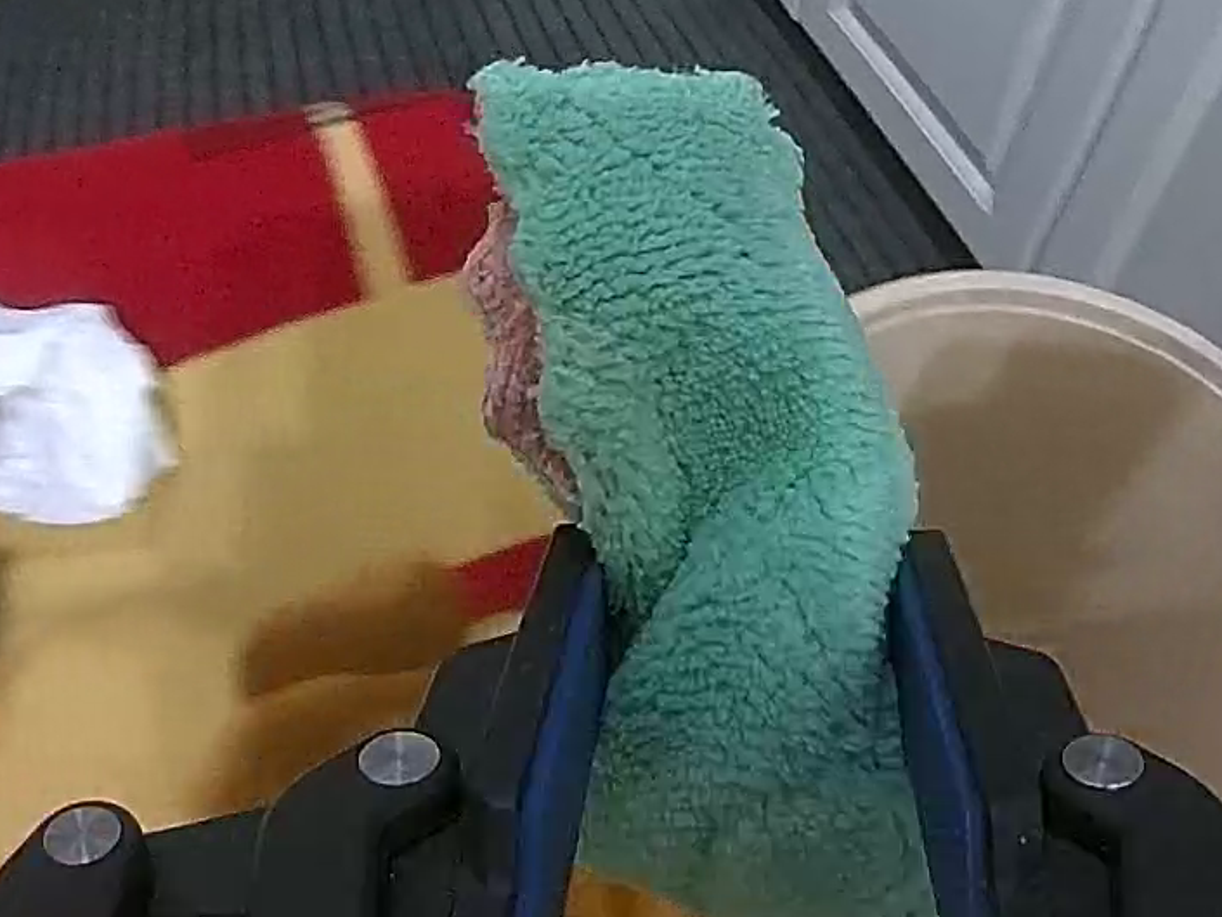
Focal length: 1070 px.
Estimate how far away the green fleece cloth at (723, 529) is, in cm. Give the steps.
Real size ≈ 3.4 cm
Edges: (594, 548), (916, 502)
Apparent size = √((916 - 594)² + (548 - 502)²) = 325 px
Distance from the camera = focal length × real size / apparent size = 1070 × 3.4 / 325 = 11.2 cm
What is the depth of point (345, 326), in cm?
27.2
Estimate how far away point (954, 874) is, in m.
0.073
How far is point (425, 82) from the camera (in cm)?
113.3
